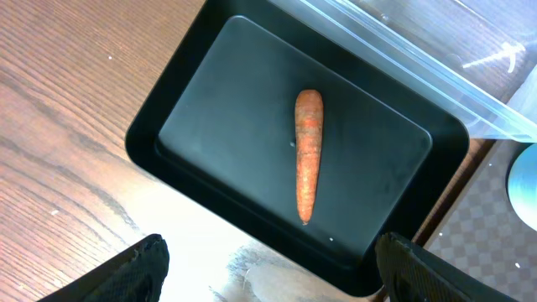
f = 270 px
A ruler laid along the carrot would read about 12.7 cm.
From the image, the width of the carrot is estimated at 2.1 cm.
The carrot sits 25.3 cm from the camera.
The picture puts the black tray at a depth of 27.9 cm.
